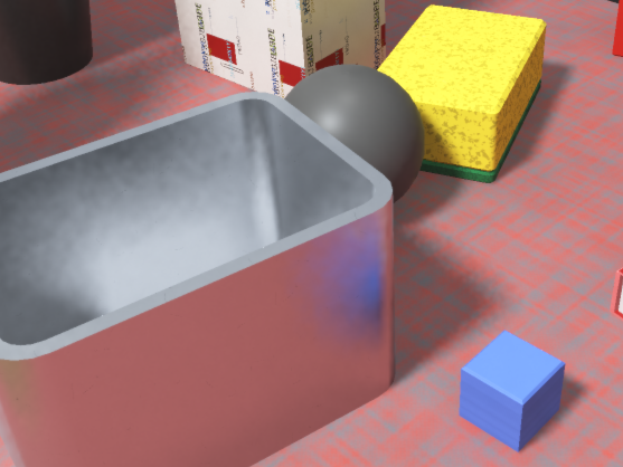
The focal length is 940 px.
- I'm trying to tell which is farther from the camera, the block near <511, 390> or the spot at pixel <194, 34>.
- The spot at pixel <194, 34>
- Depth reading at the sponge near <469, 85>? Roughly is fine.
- About 43 centimetres
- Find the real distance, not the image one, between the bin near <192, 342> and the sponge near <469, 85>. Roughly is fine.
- About 21 centimetres
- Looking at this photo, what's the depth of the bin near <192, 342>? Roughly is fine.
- About 27 centimetres
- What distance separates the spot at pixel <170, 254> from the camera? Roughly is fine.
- About 37 centimetres
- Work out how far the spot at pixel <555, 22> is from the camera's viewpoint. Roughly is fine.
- About 57 centimetres
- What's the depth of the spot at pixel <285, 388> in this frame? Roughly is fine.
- About 31 centimetres
